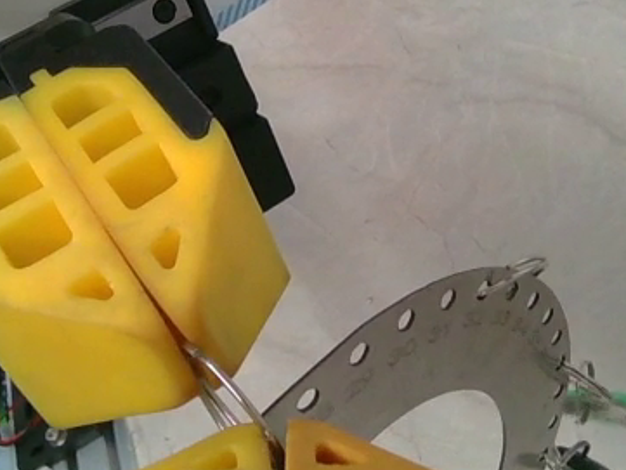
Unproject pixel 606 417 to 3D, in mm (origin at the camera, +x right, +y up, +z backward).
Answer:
(136, -85, -329)

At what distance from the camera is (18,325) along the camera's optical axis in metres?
0.096

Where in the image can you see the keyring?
(449, 344)

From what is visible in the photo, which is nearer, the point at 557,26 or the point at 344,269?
the point at 344,269

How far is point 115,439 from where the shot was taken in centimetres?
43.9

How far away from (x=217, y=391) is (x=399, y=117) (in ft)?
1.397

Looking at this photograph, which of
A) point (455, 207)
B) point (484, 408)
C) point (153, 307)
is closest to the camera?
point (153, 307)

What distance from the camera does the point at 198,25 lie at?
0.535 feet

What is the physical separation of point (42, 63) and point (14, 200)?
31 millimetres

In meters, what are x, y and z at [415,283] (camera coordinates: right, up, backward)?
(0.060, -0.029, -0.414)

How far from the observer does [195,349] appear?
90 mm

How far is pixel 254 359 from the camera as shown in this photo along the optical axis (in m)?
0.425

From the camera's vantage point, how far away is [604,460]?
32.1 cm

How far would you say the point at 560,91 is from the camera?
456 mm

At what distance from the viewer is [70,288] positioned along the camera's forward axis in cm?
9.4

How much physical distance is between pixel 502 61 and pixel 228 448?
461 millimetres

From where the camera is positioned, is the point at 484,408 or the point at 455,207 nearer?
the point at 484,408

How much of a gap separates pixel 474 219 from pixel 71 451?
0.976 ft
